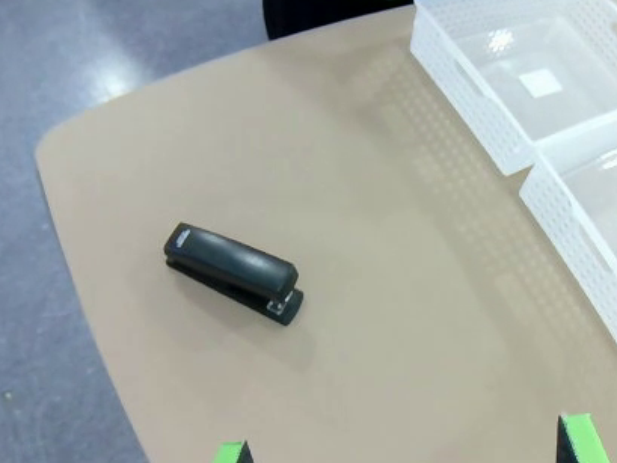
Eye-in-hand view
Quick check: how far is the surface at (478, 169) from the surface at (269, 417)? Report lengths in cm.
32.1 centimetres
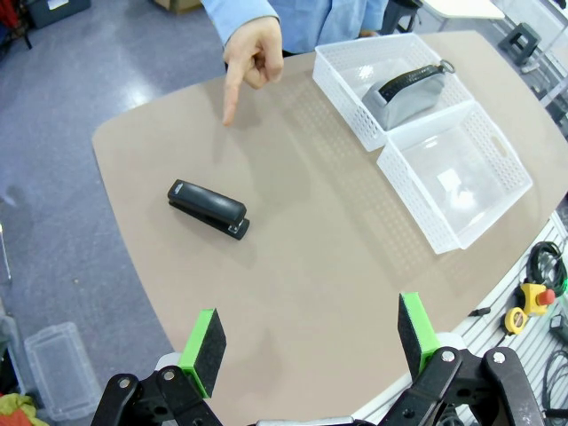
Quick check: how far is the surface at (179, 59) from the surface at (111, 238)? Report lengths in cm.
115.4 centimetres
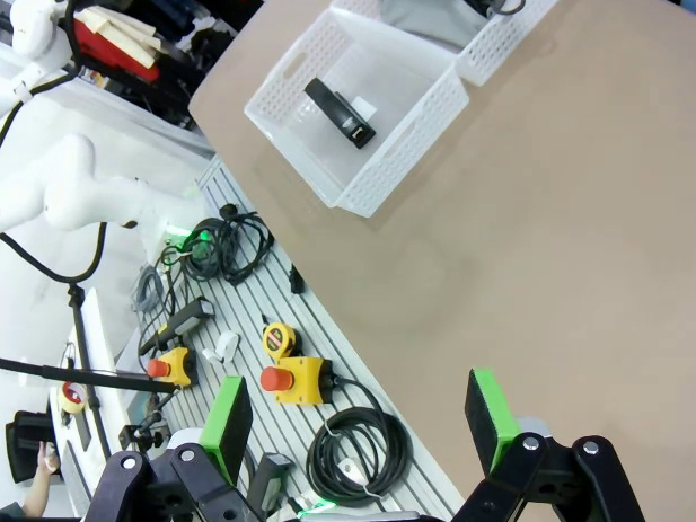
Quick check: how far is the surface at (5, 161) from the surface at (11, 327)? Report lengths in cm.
76.0 centimetres
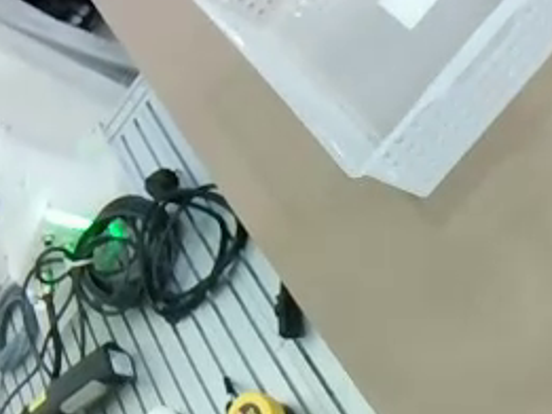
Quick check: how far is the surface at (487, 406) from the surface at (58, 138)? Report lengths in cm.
184.1 centimetres
